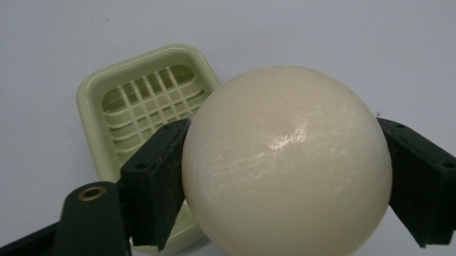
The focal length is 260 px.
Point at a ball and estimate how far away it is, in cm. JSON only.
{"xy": [286, 171], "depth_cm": 6.8}
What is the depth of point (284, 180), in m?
0.067
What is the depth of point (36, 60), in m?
0.212
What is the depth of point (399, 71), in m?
0.226
